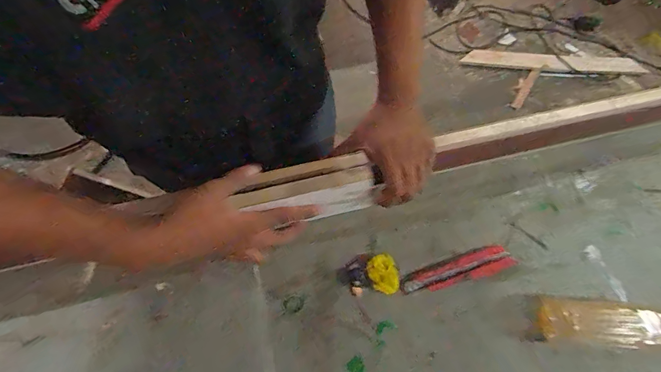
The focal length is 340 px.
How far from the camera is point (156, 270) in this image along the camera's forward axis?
471 mm

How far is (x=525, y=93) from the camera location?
1.434 meters

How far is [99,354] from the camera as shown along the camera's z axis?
45.9 centimetres

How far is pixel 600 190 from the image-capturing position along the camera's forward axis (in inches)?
18.77

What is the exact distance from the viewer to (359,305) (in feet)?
1.480

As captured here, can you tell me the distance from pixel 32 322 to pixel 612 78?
2.014 meters

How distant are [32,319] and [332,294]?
0.382 meters

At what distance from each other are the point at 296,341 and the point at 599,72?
5.806ft

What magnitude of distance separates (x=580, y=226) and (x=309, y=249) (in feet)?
1.257

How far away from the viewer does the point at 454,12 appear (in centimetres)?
147.4

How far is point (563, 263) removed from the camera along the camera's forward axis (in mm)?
454

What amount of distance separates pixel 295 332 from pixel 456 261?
0.760 feet

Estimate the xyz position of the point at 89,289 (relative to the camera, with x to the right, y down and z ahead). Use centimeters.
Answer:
(-31.1, 13.4, 46.9)

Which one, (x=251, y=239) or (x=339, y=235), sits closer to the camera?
(x=251, y=239)

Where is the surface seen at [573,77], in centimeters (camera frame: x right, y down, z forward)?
(107.5, -47.7, 143.5)

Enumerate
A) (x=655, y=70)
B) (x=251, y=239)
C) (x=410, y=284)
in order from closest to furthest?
1. (x=251, y=239)
2. (x=410, y=284)
3. (x=655, y=70)

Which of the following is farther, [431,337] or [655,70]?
[655,70]

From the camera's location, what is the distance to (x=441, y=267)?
45.4 cm

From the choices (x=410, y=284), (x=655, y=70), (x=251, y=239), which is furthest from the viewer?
(x=655, y=70)

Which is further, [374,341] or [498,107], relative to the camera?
[498,107]

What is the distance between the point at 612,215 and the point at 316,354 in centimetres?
45.9

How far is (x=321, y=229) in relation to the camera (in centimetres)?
45.6

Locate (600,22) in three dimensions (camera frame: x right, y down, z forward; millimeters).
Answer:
(1326, -799, 1575)
